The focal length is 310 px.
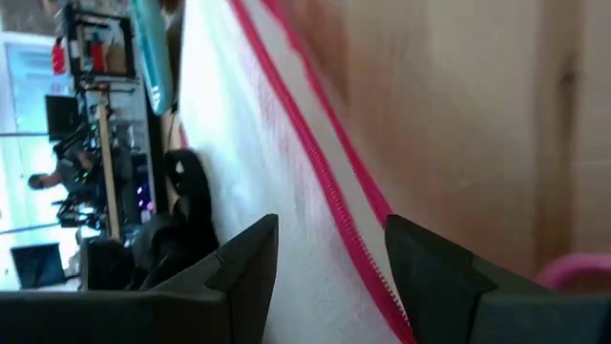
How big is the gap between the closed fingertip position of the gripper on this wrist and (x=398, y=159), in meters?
0.041

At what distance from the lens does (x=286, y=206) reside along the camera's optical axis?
18.7cm

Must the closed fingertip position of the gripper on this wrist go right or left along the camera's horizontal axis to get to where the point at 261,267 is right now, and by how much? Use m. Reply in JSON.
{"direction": "left", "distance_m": 0.022}

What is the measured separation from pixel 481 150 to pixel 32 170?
441.3 centimetres

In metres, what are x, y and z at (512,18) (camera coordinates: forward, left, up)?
(0.090, -0.060, 0.046)

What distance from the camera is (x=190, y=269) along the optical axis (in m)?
0.066

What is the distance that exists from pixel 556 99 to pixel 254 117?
16.3 centimetres

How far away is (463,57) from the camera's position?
10.2cm

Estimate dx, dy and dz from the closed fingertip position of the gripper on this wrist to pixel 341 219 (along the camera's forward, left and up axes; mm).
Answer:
(44, -7, -3)

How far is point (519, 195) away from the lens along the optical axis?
94 mm

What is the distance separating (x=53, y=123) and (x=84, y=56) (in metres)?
0.996

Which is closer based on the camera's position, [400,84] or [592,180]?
[592,180]

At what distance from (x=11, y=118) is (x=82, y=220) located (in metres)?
1.877

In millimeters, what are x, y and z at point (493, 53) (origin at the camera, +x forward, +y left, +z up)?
(95, -57, 37)

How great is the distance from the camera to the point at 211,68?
258mm

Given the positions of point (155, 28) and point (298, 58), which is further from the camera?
point (155, 28)

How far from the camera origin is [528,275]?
0.306 feet

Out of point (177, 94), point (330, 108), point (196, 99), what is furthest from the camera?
point (177, 94)

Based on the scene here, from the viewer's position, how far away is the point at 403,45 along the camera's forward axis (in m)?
0.120

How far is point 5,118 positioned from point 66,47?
1081 mm

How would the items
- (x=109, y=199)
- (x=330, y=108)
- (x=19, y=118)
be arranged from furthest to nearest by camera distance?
(x=19, y=118) → (x=109, y=199) → (x=330, y=108)

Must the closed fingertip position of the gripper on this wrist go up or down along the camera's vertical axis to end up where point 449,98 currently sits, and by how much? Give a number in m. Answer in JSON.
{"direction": "up", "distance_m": 0.045}

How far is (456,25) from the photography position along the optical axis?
10.3 cm

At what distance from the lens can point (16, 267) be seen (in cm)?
273.3

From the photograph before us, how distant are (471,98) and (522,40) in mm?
21

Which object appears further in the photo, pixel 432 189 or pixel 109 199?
pixel 109 199

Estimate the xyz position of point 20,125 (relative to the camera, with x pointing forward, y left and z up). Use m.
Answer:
(3.601, 3.385, 0.570)
